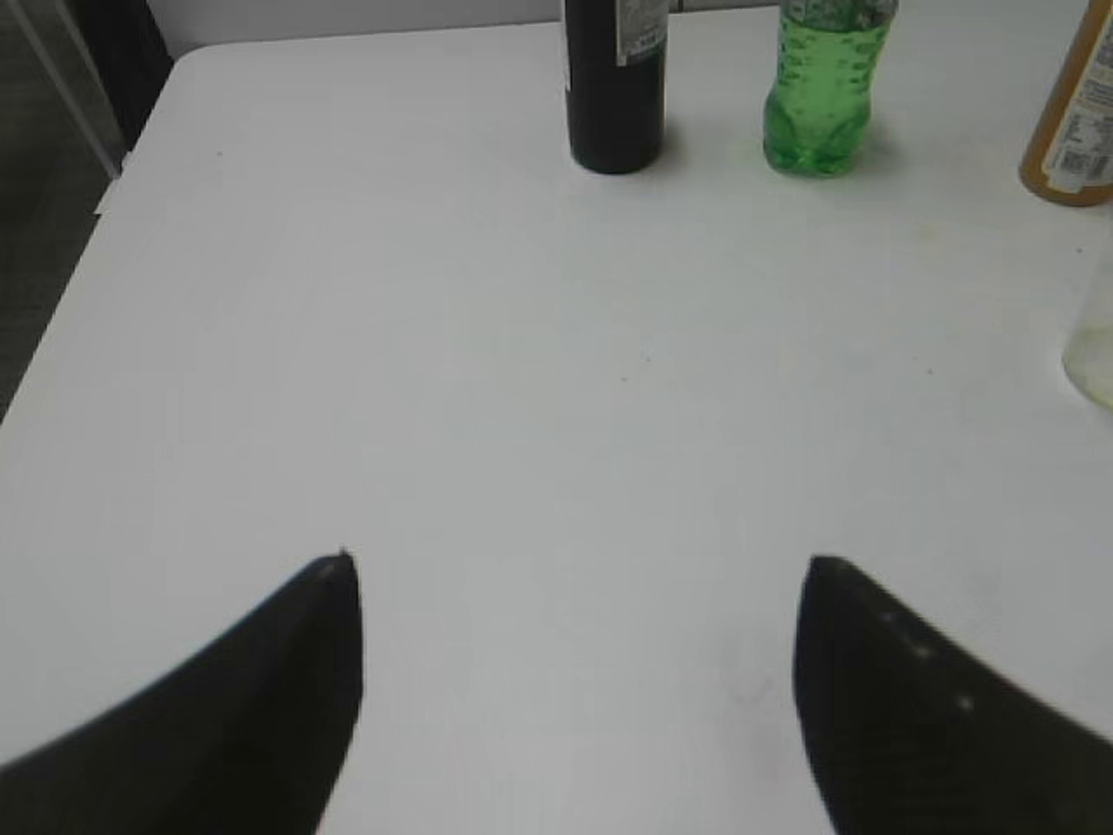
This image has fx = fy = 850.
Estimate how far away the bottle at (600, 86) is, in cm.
49.9
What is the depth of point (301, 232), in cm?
52.4
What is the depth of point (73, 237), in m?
1.725
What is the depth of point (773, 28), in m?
0.638
